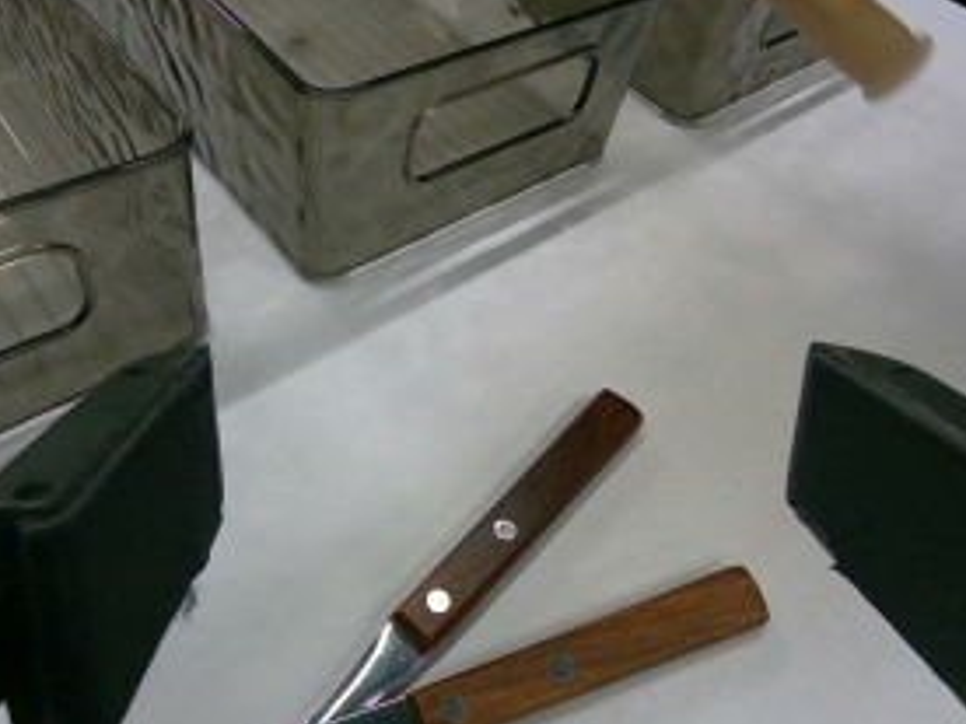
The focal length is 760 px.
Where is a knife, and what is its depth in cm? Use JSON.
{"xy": [439, 603], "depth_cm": 18.7}
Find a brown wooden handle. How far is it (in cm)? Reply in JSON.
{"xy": [701, 613], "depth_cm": 19.4}
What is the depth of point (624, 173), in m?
0.32
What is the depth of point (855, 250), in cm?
31.1
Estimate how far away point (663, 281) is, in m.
0.28
